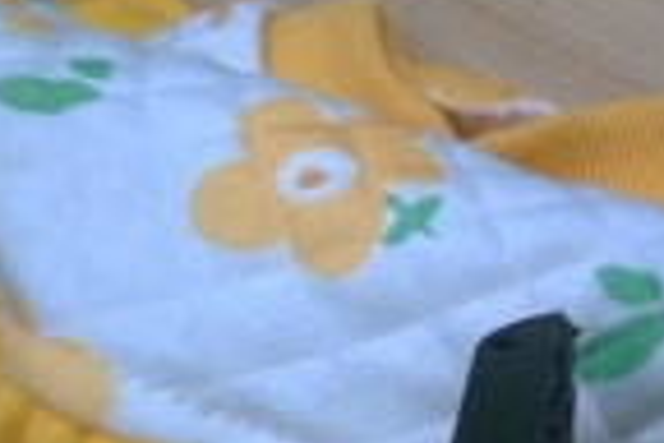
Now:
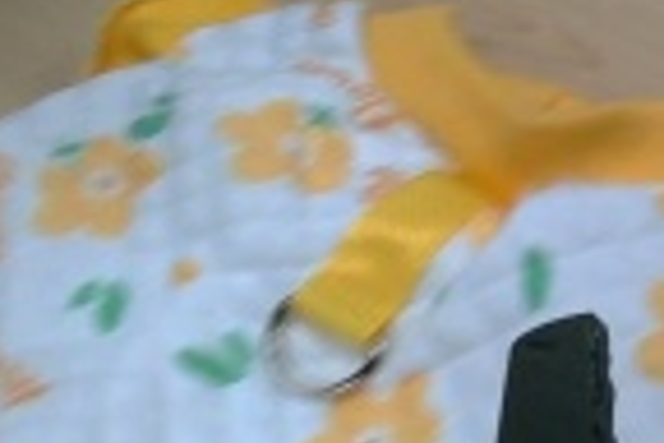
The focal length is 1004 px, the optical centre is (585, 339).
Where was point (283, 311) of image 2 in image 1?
hidden
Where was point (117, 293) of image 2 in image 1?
hidden
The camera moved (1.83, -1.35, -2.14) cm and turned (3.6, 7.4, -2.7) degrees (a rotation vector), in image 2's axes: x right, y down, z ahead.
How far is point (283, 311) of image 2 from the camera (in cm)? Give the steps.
Same point in image 1: hidden, so can't triangulate
Estimated depth: about 20.6 cm
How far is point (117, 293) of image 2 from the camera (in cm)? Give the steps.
Same point in image 1: hidden, so can't triangulate
Estimated depth: about 20.8 cm
